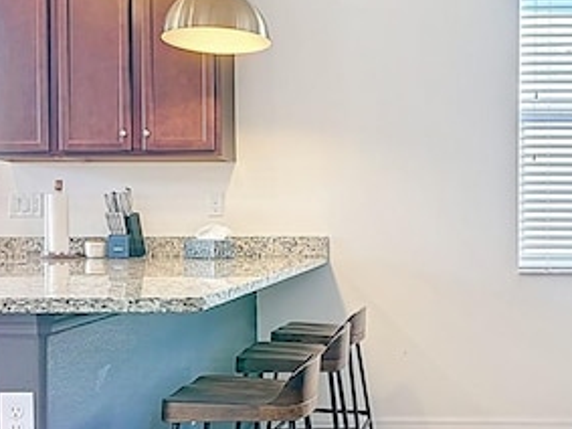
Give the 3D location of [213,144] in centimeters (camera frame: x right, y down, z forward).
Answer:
(-33, -33, 375)

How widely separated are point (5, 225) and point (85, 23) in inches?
46.2

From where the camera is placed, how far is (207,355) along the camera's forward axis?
10.4 ft

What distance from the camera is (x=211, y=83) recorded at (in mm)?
3746

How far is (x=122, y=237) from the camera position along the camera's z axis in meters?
3.99

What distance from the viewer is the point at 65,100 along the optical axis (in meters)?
3.84

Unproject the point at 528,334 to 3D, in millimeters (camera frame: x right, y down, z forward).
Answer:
(1229, 612, 3815)

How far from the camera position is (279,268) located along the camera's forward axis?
3.18 meters

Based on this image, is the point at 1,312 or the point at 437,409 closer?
the point at 1,312

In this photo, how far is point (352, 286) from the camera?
13.0 ft

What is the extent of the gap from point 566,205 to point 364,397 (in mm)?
1395

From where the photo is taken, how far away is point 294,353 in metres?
2.92

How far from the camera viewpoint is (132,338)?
2427 millimetres

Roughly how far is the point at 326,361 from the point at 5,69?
2200 millimetres

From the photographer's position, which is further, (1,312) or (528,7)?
(528,7)

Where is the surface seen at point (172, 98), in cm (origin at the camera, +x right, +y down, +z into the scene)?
(-51, -55, 377)

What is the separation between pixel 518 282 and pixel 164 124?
1893mm

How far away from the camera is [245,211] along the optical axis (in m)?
4.05

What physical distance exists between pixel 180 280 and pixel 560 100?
227 centimetres

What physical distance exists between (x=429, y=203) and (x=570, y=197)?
724mm

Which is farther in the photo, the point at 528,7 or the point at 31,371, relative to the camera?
the point at 528,7
